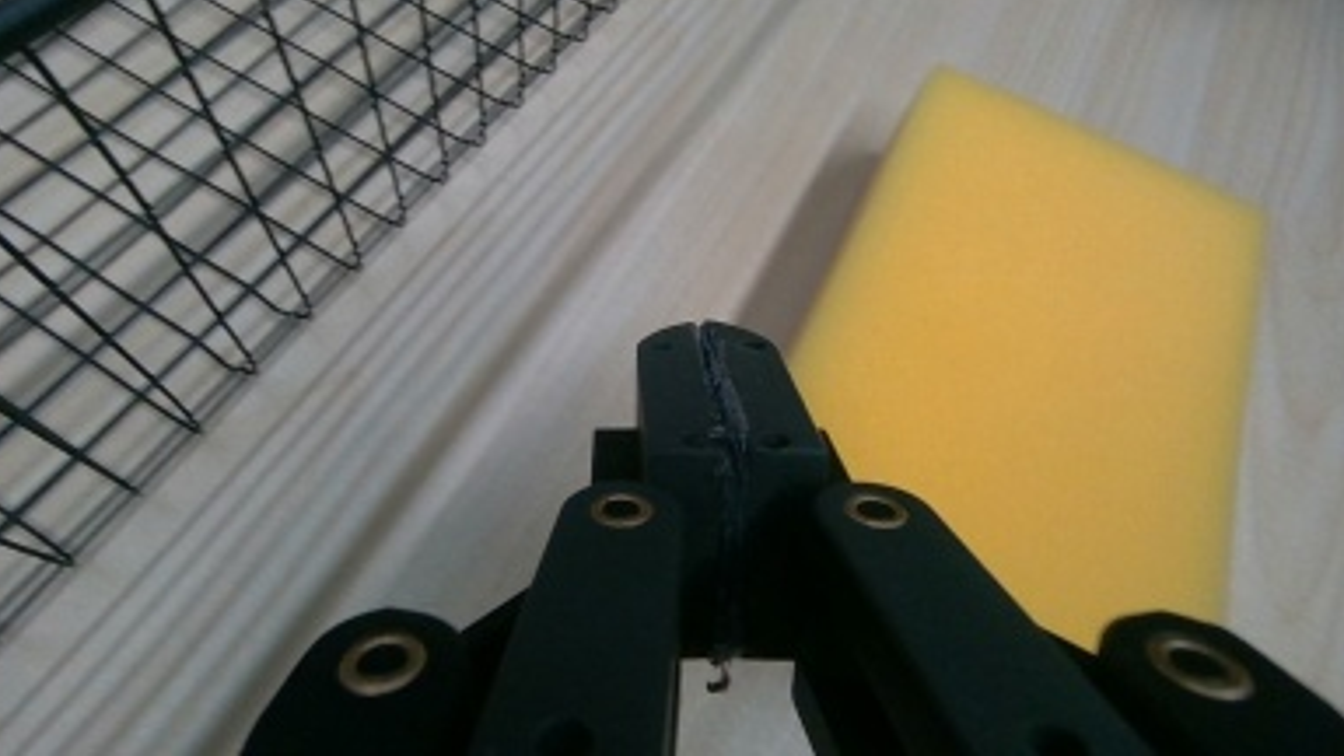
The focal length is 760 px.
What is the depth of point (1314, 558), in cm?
14.6
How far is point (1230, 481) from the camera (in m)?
0.122
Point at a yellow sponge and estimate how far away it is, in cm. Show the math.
Position in the image: (1023, 351)
Edges: (834, 270), (1234, 456)
Apparent size = sqrt((1234 - 834)**2 + (456 - 270)**2) = 441 px
True size ~ 7.2 cm
Depth = focal length * true size / apparent size = 760 * 7.2 / 441 = 12.4 cm
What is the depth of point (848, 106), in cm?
18.7
